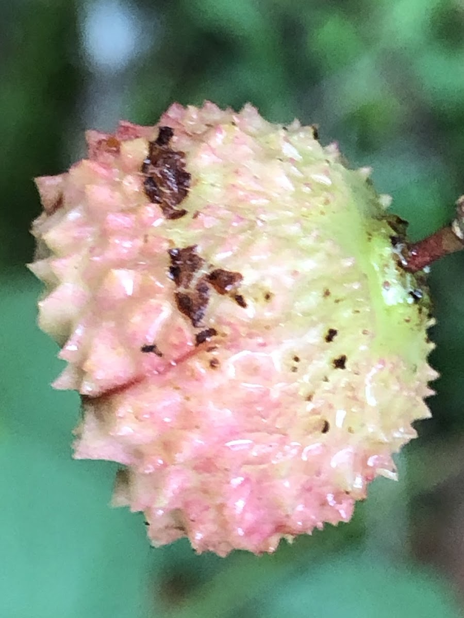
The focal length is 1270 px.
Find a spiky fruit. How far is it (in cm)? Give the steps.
Position in the image: (232, 325)
Edge pixels: (151, 127), (312, 526)
Size in the image = √((312 − 151)² + (526 − 127)²) = 430 px
True size ≈ 1.5 cm
Depth = focal length × true size ÷ size in the image = 1270 × 1.5 ÷ 430 = 4.4 cm
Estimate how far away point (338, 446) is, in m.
0.045
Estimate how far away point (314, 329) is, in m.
0.044
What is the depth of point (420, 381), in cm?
4.8
